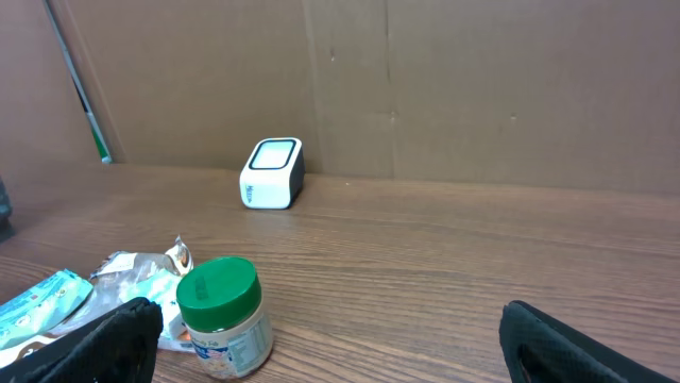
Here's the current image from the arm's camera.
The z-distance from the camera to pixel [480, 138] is 0.563 m.
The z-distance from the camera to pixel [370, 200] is 0.576 m.
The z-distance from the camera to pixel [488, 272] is 0.383 m.
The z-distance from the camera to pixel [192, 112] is 0.788 m.
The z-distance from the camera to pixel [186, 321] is 0.267 m.
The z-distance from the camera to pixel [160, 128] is 0.855 m.
